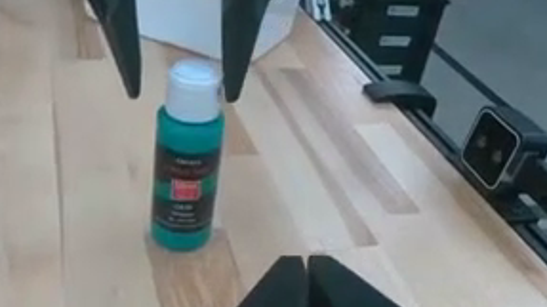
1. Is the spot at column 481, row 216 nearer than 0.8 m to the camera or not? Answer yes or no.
yes
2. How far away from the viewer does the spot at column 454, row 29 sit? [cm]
approx. 344.2 cm
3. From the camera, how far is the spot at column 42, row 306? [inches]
approx. 11.2 in
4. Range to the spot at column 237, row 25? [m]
approx. 0.295 m
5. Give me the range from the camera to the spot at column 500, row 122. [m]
approx. 0.411 m
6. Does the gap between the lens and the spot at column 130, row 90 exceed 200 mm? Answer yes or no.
yes
